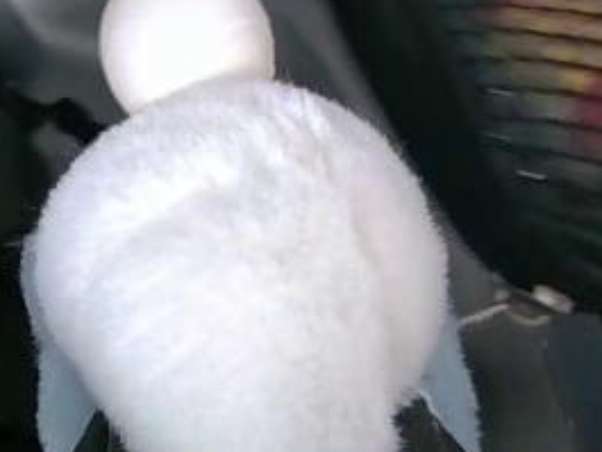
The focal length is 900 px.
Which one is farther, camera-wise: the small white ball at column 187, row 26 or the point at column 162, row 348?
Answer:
The small white ball at column 187, row 26.
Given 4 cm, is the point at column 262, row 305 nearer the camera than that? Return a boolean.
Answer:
False
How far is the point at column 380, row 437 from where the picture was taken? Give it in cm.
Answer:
7 cm.
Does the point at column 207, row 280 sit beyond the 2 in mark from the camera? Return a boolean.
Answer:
True
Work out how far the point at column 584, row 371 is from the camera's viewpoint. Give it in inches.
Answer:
32 in.
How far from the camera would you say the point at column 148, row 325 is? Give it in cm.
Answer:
7 cm.
